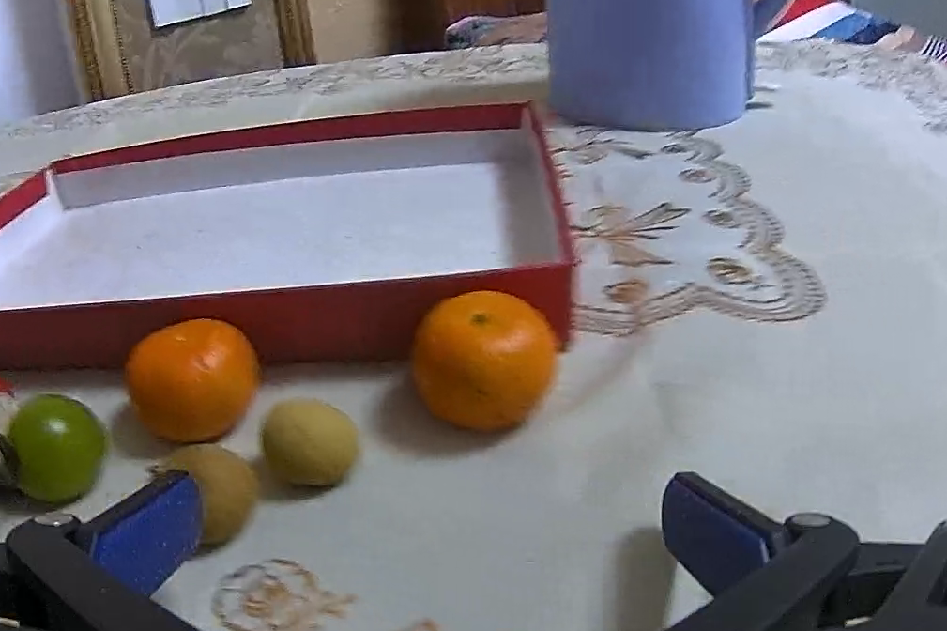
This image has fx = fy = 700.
1. If the lilac kettle at <657, 19> drifted to the right in the image, would it gain clearance from the green fruit at <57, 438>?
[A] yes [B] no
[A] yes
2. Suppose a toy car drives from the lilac kettle at <657, 19> straight to the photo's left side. Does it have to cross the middle of the photo?
[A] no [B] yes
[B] yes
3. If this photo were rotated 180 degrees, which would then sit nearer the bottom edge, the green fruit at <57, 438> or the lilac kettle at <657, 19>?
[A] the lilac kettle [B] the green fruit
[A] the lilac kettle
4. Would a left-to-right scan of this photo reach the green fruit at <57, 438> before the orange at <485, 349>?
[A] yes [B] no
[A] yes
5. If a hook dragged the shallow red box at <323, 235> horizontally until it lined up with the picture's centre, would it move left or right?
[A] left [B] right
[B] right
6. If a scanner read this picture from top to bottom, which of the lilac kettle at <657, 19> or the orange at <485, 349> would get scanned last?
[A] the orange [B] the lilac kettle
[A] the orange
